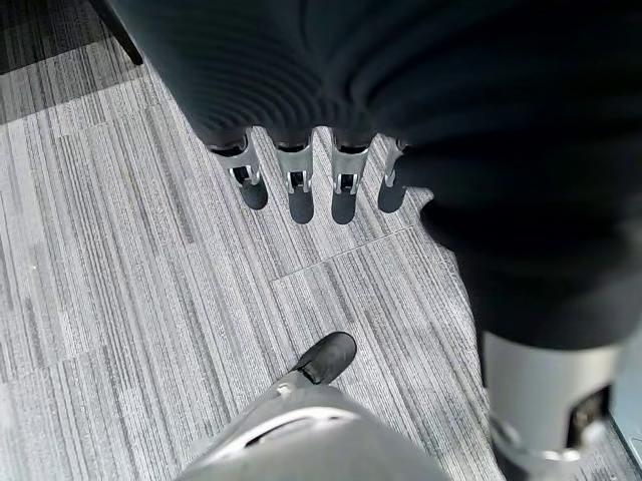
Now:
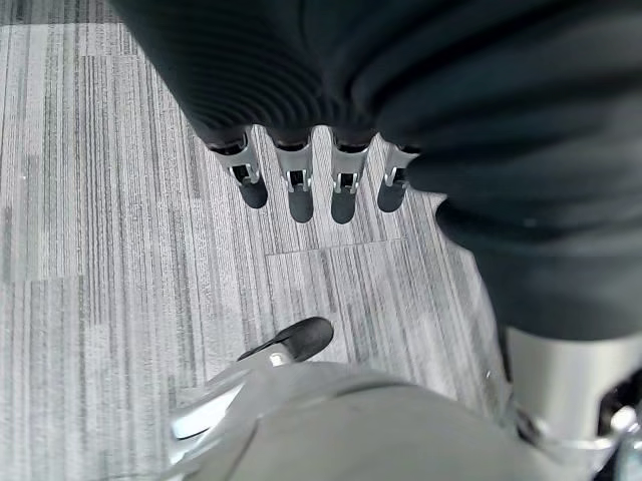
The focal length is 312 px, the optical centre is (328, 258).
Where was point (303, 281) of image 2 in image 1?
[313, 297]
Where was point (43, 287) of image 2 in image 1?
[74, 364]
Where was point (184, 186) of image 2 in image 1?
[177, 235]
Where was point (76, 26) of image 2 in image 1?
[46, 112]
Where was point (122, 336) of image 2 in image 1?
[154, 394]
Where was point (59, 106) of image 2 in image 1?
[49, 192]
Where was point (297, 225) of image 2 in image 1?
[294, 242]
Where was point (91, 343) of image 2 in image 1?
[128, 407]
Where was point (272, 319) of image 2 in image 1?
[290, 344]
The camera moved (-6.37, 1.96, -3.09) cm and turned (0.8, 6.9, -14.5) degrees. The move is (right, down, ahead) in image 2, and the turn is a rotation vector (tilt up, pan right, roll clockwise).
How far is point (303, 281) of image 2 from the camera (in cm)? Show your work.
In image 1: (313, 297)
Lens distortion: small
Corrected for the turn = (313, 297) rotated by (-0.8, -6.9, 14.5) degrees = (265, 292)
Parallax in x = 265 − 303 = -38 px
Pixels from centre = 265 − 328 = -63 px
Depth = (focal length × move right − pixels from centre × move ahead) ÷ parallax = (312 × (-6.37) − (-63) × (-3.09)) ÷ (-38) = (-1987.44 − 194.67) ÷ (-38) = -2182.11 ÷ (-38) = 57.4 cm
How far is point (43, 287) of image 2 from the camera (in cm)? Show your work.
In image 1: (74, 364)
Lens distortion: small
Corrected for the turn = (74, 364) rotated by (-0.8, -6.9, 14.5) degrees = (-19, 301)
Parallax in x = -19 − 43 = -62 px
Pixels from centre = -19 − 328 = -347 px
Depth = (focal length × move right − pixels from centre × move ahead) ÷ parallax = (312 × (-6.37) − (-347) × (-3.09)) ÷ (-62) = (-1987.44 − 1072.23) ÷ (-62) = -3059.67 ÷ (-62) = 49.3 cm
